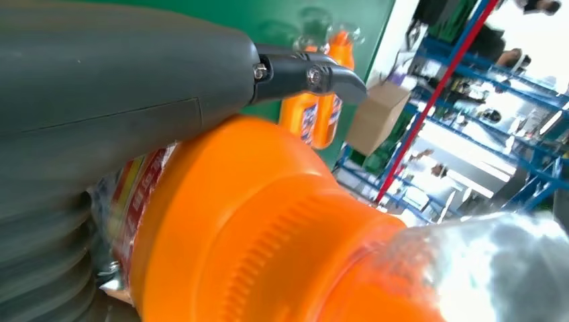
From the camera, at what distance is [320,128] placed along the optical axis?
659 millimetres

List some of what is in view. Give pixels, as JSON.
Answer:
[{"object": "orange shoulder", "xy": [255, 221]}]
